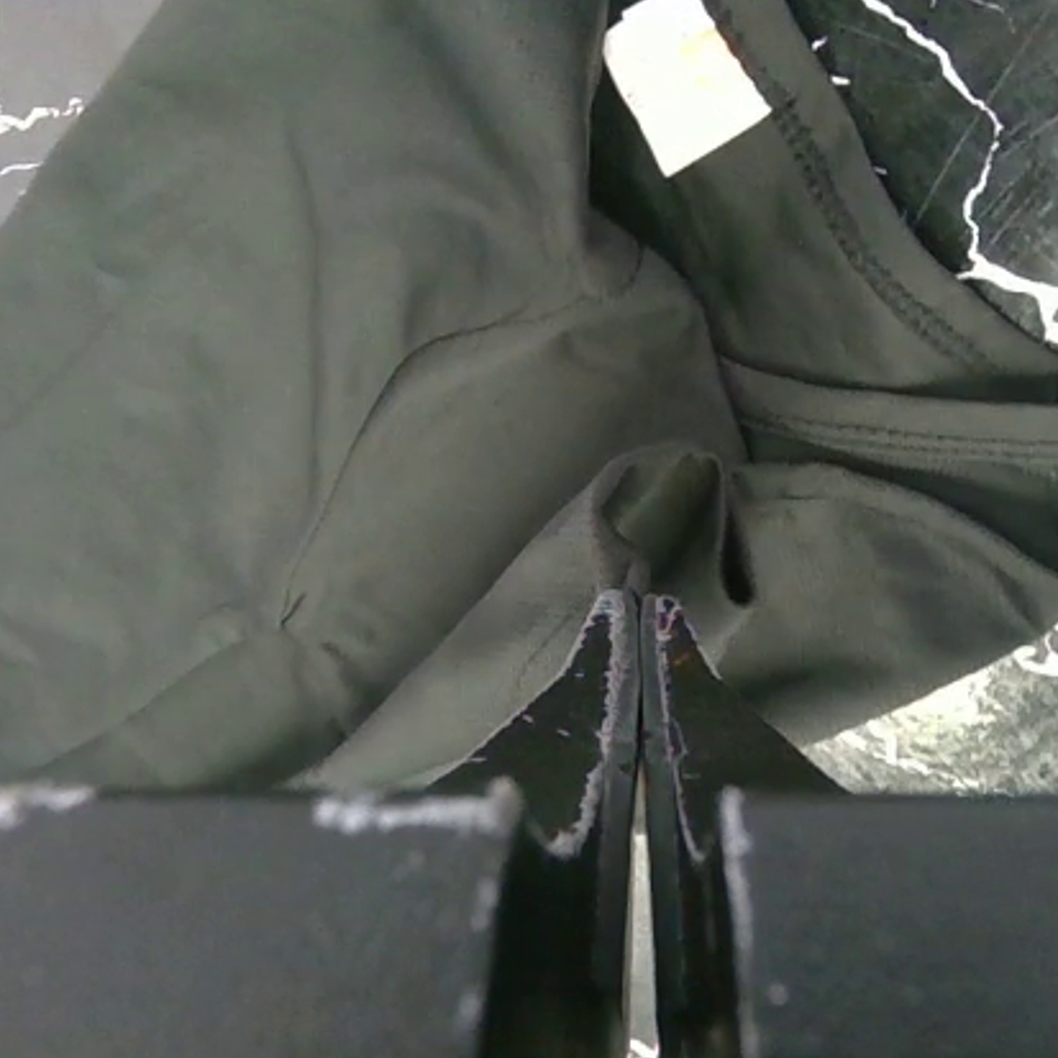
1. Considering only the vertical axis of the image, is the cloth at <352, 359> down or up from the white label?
down
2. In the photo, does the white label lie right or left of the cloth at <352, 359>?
right
